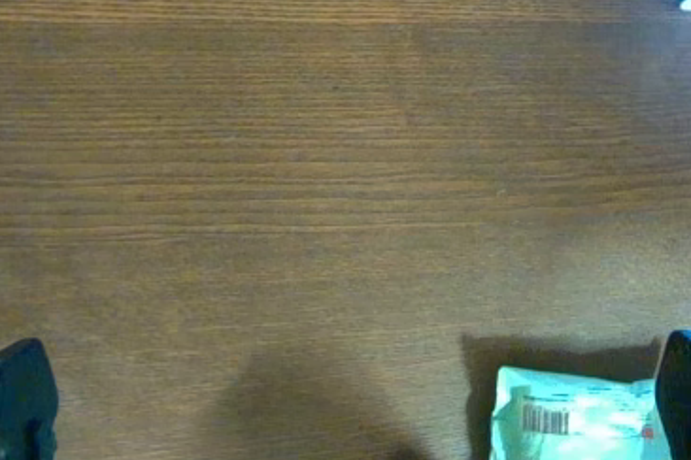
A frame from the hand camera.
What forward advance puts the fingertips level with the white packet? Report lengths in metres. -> 0.142
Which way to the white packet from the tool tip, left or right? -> right
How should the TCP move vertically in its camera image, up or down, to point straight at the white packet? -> down
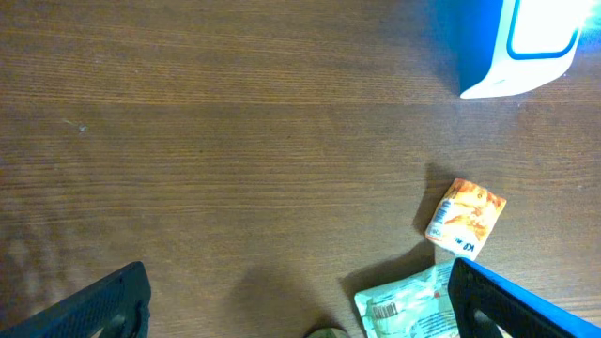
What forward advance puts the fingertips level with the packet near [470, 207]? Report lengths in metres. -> 0.197
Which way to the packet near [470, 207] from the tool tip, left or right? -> right
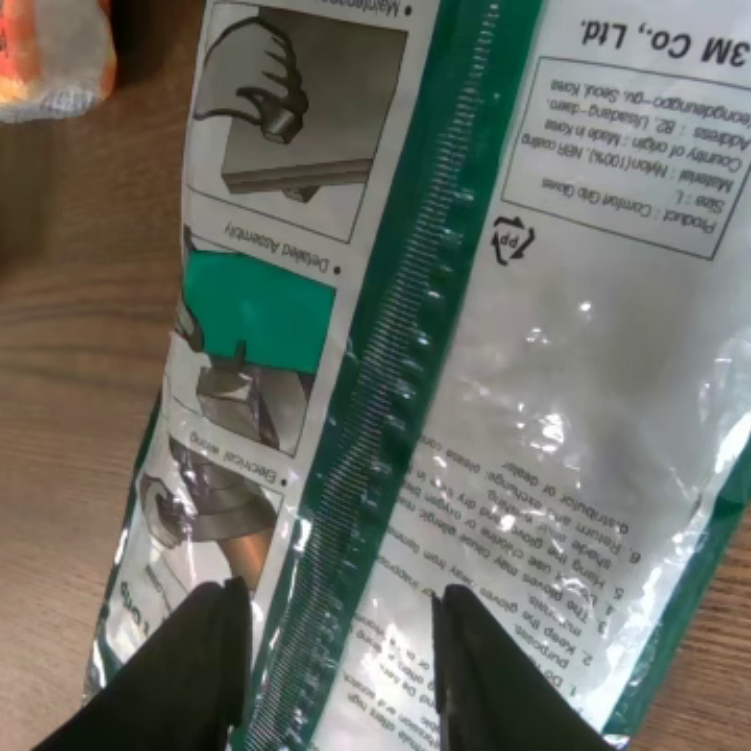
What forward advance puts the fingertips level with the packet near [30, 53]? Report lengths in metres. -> 0.101
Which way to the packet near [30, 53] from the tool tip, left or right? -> left
